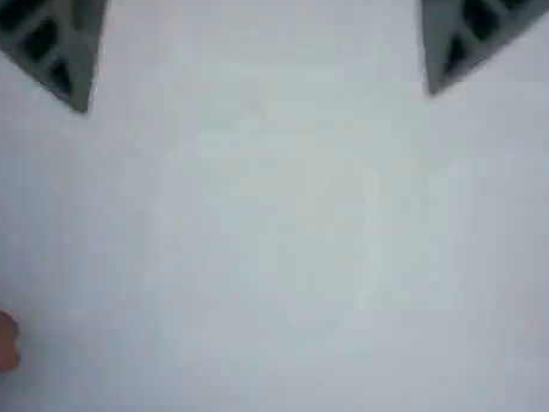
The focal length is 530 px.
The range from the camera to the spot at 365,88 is 287 mm.
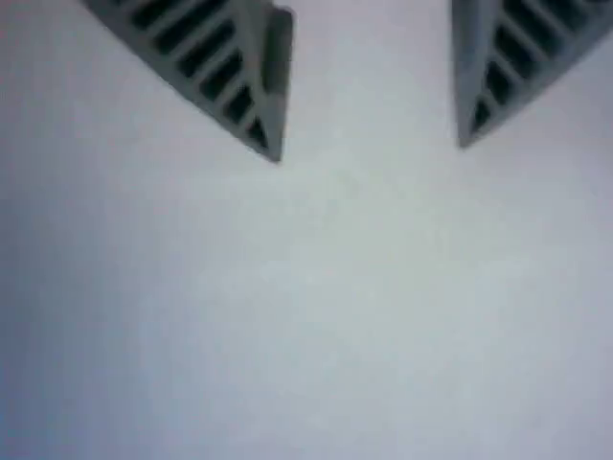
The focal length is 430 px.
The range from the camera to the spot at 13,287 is 164 mm.
